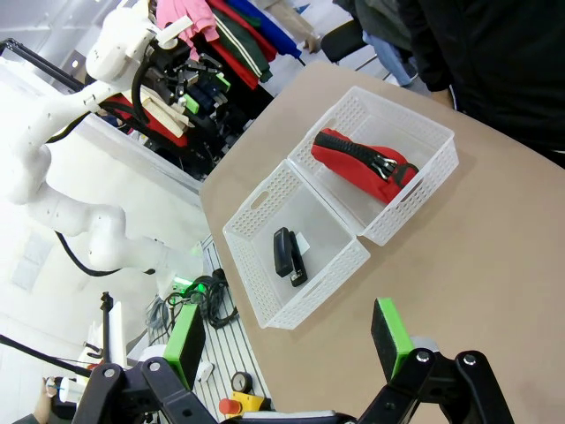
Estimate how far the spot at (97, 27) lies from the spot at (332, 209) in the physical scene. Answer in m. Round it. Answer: 4.52
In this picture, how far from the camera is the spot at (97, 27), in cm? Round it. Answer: 325
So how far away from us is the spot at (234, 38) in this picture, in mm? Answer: 1627
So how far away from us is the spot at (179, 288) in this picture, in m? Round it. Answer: 1.00
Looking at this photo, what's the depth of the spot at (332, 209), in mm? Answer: 519
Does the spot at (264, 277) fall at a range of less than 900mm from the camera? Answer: Yes
